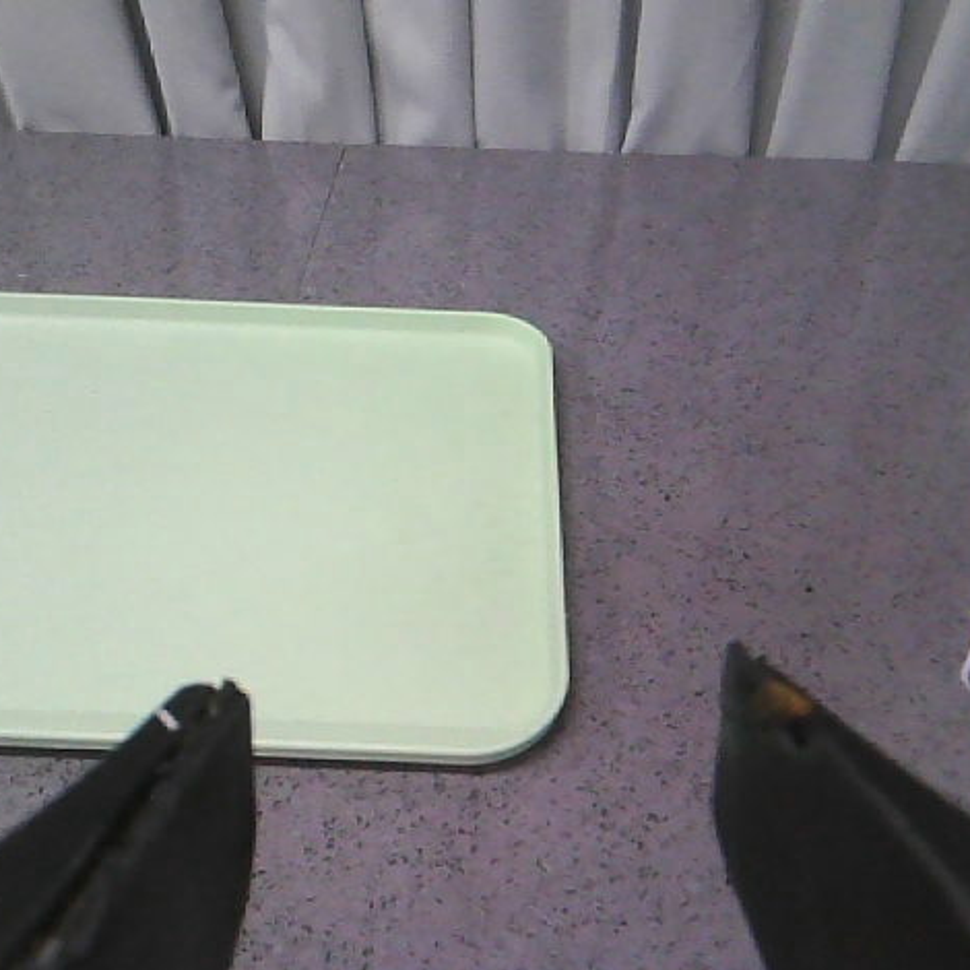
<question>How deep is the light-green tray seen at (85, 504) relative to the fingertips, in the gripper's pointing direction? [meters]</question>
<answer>0.288 meters</answer>
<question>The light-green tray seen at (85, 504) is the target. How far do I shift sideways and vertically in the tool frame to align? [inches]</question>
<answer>Left: 6.2 inches, then down: 3.5 inches</answer>
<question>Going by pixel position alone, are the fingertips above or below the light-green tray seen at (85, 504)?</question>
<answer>Below</answer>
